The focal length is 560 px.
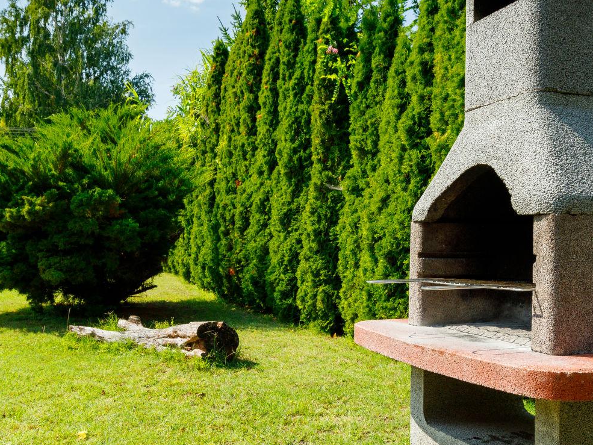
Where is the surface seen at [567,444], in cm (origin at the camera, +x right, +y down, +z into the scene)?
(93, 77, 193)

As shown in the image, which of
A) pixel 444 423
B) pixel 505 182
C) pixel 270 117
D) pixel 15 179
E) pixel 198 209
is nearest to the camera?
pixel 505 182

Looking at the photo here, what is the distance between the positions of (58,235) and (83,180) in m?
0.87

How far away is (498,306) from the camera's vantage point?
302 centimetres

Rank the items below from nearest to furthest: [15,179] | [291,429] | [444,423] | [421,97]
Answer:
[444,423] < [291,429] < [421,97] < [15,179]

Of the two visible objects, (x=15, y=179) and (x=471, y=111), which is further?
(x=15, y=179)

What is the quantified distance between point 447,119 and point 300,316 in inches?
149

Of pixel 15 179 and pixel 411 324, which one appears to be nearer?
pixel 411 324

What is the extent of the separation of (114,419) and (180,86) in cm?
1358

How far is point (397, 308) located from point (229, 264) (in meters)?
4.76

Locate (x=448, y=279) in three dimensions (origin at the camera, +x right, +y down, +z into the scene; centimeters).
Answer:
(75, 28, 280)

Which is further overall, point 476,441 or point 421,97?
point 421,97

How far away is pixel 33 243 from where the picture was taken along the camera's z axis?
25.7ft

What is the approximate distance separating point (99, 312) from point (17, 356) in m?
2.47

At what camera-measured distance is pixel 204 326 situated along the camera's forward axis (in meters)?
6.05

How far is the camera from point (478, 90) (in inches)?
104

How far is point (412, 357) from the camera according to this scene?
7.37 ft

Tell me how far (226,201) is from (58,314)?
3697 millimetres

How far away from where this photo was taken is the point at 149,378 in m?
5.44

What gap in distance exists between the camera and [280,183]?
29.6ft

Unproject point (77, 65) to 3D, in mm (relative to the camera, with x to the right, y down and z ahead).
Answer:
(-8837, -6269, 22510)

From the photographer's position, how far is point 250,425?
4259 millimetres

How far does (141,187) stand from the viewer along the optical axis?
8.43 m
